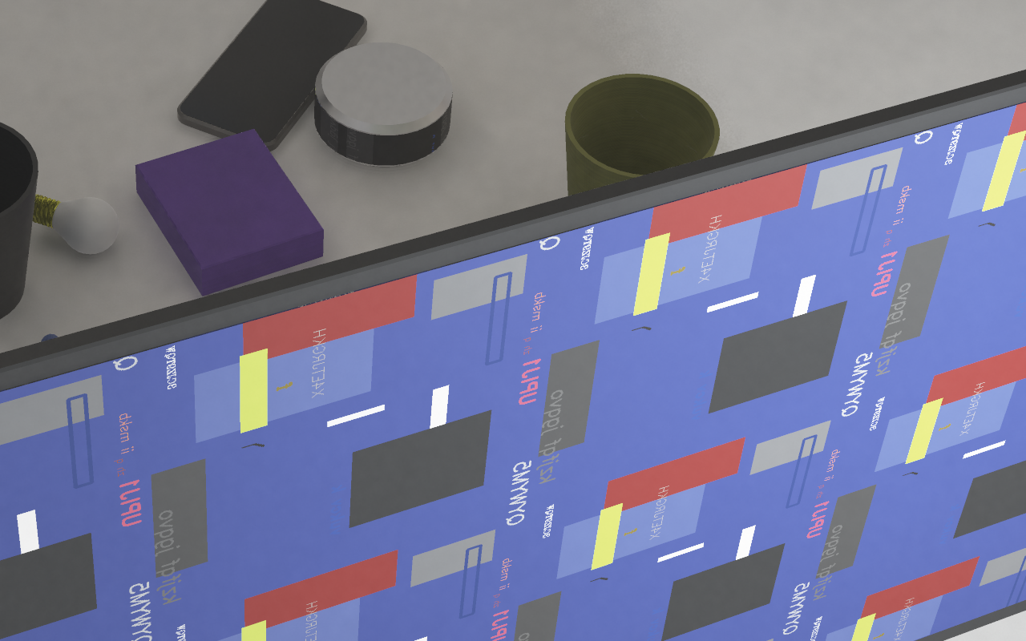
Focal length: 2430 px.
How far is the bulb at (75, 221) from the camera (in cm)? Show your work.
Actual span ~ 2.8 cm
Endpoints: (74, 248), (77, 200)
Span in the image = sqrt((77 - 74)**2 + (248 - 200)**2) = 48 px
Distance = focal length * actual span / span in the image = 2430 * 2.8 / 48 = 141.8 cm
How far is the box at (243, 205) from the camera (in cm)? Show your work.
Actual span ~ 8.3 cm
Endpoints: (162, 232), (295, 189)
Span in the image = sqrt((295 - 162)**2 + (232 - 189)**2) = 140 px
Distance = focal length * actual span / span in the image = 2430 * 8.3 / 140 = 144.1 cm
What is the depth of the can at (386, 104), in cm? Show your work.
Actual span ~ 8.4 cm
Endpoints: (314, 104), (451, 104)
Span in the image = 451 - 314 = 137 px
Distance = focal length * actual span / span in the image = 2430 * 8.4 / 137 = 149.0 cm
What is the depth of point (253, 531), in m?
0.87
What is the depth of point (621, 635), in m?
1.03
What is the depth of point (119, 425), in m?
0.79
